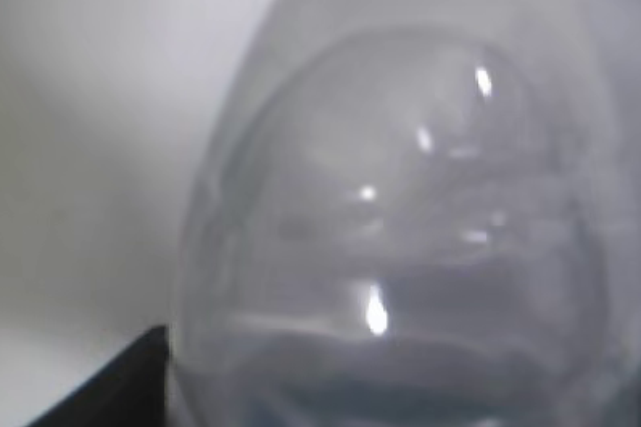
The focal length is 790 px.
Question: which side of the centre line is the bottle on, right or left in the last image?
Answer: right

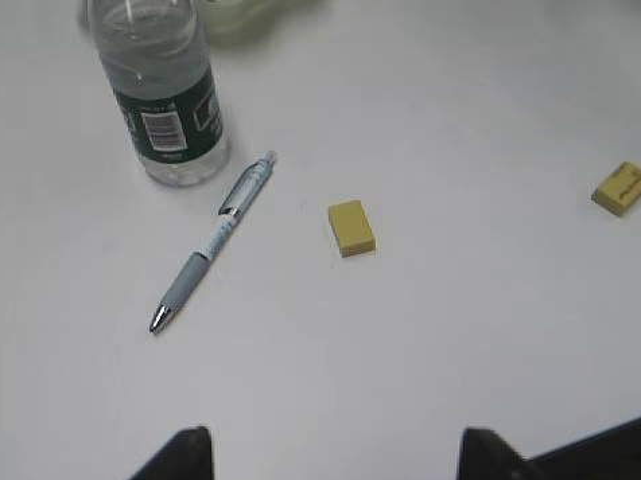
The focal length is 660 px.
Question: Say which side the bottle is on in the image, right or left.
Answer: left

